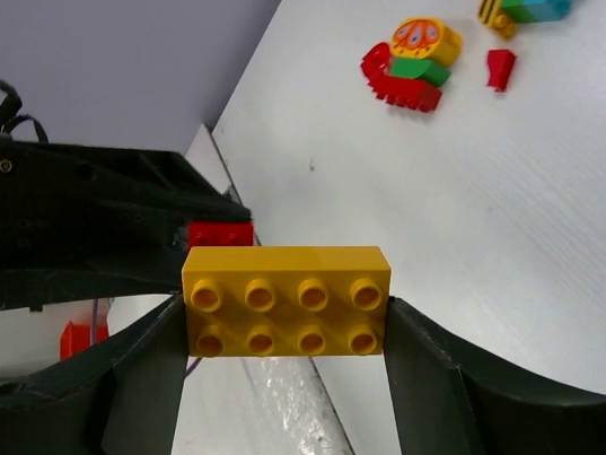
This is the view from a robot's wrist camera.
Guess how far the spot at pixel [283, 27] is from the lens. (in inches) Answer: 26.9
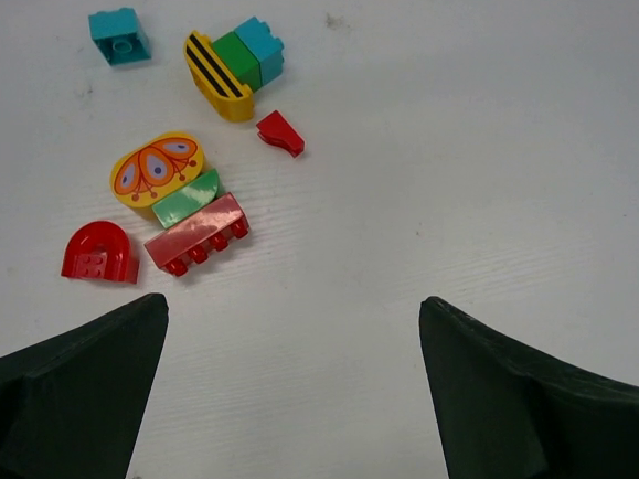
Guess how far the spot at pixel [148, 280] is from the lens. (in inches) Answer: 11.4
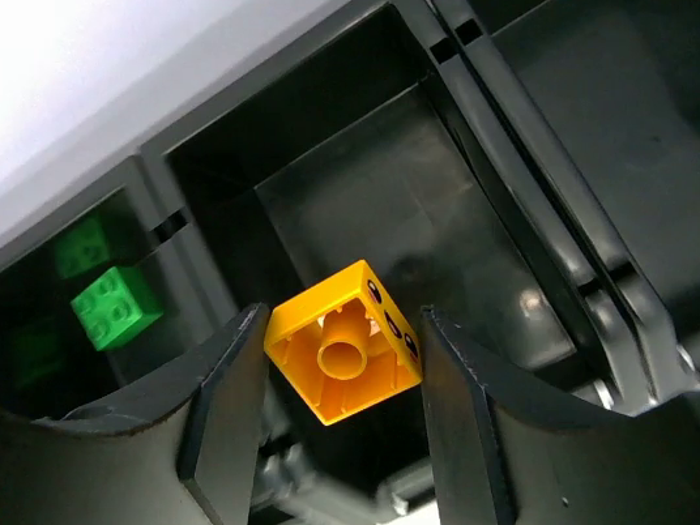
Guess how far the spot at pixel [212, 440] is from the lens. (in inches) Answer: 3.5
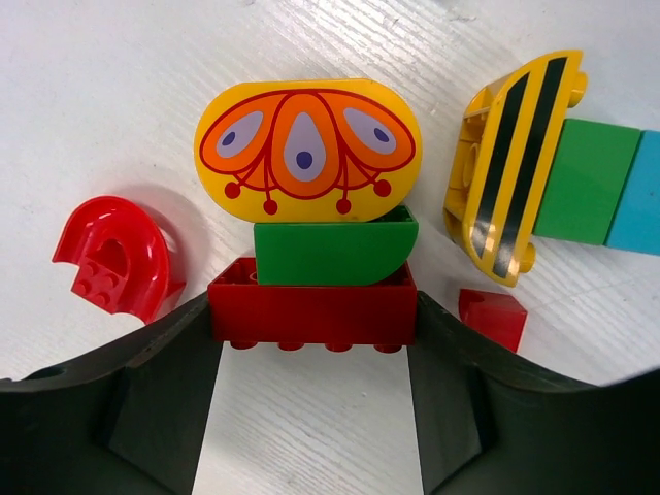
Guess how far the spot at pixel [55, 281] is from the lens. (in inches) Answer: 6.4
